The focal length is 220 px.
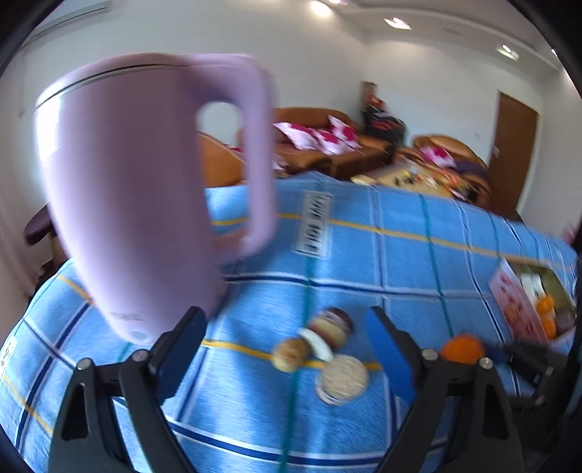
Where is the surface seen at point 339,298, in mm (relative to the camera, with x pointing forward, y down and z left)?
(199, 46, -51)

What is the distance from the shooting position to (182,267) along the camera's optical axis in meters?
0.149

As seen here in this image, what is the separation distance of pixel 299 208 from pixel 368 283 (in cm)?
11.8

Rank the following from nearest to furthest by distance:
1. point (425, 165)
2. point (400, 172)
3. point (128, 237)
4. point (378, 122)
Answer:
point (128, 237) < point (400, 172) < point (425, 165) < point (378, 122)

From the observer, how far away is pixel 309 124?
7.687 ft

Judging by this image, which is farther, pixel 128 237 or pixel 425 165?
pixel 425 165

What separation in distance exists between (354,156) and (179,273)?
242.7cm

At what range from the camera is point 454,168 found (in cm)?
229.7

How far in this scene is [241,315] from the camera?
192 millimetres

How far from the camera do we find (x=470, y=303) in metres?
0.187

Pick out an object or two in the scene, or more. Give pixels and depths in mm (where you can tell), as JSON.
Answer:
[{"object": "pink box", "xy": [509, 290]}, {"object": "tall pink jug", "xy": [138, 189], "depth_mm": 101}]

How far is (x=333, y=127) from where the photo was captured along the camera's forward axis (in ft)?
8.312

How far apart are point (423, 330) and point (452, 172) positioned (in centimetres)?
309.7

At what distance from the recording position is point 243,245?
182 millimetres

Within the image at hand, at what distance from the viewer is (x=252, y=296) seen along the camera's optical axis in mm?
207

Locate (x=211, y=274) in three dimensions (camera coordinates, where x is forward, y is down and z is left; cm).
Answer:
(18.4, 2.2, 6.3)

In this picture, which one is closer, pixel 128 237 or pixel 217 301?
pixel 128 237

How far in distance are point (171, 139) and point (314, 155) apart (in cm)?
189.2
